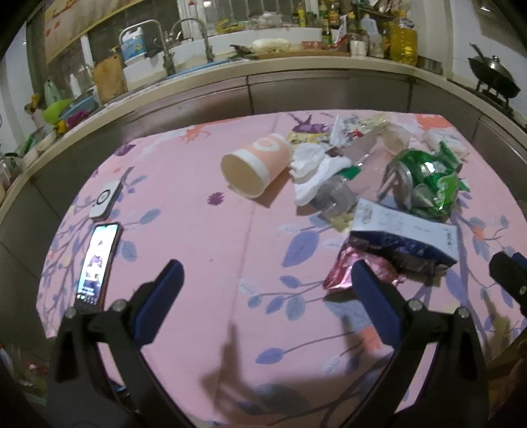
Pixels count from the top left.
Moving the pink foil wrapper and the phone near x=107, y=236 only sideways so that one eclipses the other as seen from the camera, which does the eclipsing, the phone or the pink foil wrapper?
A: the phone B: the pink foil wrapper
B
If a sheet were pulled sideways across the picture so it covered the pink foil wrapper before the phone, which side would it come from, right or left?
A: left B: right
B
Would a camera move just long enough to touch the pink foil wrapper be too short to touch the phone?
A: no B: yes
B
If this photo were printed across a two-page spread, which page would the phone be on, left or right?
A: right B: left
B
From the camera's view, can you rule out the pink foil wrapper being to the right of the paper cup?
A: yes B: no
B
